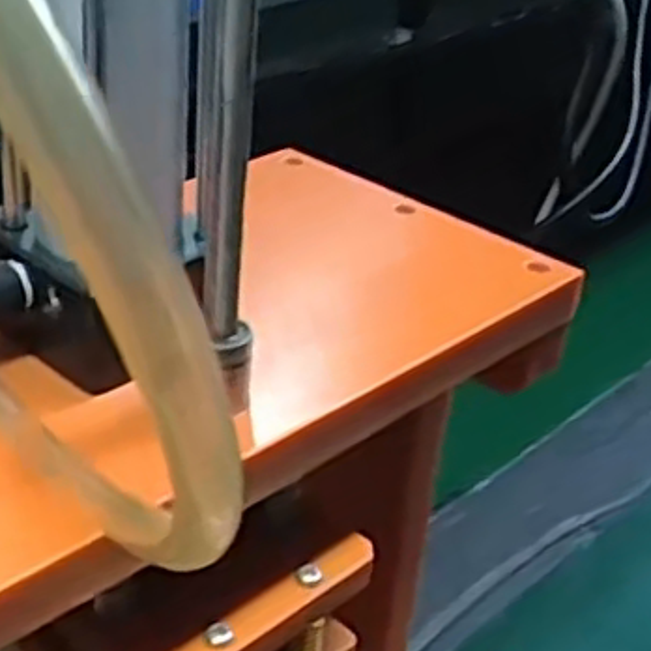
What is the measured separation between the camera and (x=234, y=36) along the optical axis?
20.4cm

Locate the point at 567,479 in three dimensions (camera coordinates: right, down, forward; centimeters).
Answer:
(19.1, 12.2, 90.3)

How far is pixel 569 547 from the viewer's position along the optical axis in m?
0.76

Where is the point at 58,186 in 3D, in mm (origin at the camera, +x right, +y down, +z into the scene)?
(-23, -12, 89)

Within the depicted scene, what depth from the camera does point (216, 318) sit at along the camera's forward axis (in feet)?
0.77

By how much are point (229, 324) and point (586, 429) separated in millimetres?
757

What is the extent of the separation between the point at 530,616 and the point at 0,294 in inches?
20.73

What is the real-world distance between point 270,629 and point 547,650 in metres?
0.46

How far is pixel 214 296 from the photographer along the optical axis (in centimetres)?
23.2

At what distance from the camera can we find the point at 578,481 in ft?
2.99

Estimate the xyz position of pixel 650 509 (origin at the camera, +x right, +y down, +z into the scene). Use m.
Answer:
(0.225, 0.128, 0.797)

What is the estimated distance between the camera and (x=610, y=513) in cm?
78.5

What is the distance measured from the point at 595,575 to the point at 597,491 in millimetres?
178

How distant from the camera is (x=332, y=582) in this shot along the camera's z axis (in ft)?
0.90

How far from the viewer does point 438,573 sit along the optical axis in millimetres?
757

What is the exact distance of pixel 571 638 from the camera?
0.70 m
